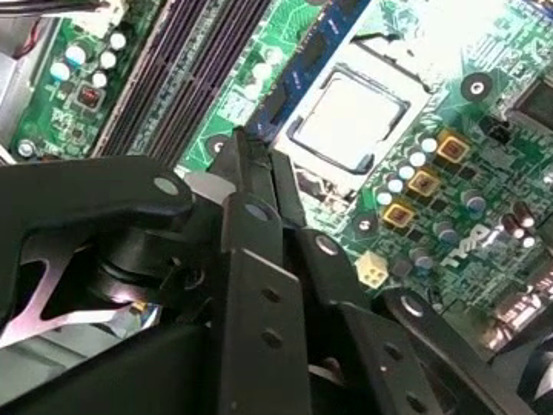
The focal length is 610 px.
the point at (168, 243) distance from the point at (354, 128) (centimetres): 16
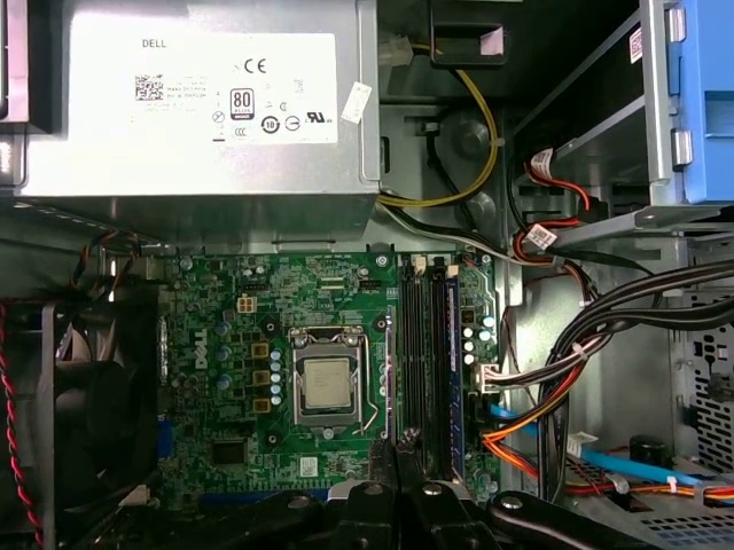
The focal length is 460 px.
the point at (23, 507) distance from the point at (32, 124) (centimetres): 13
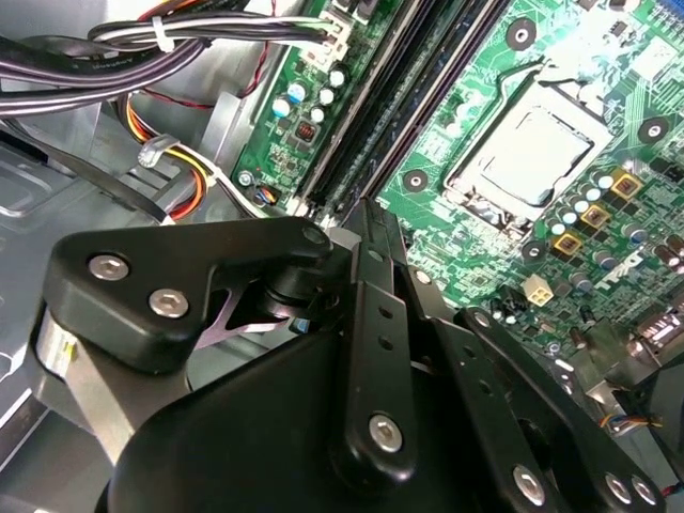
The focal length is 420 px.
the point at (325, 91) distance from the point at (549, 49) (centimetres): 9
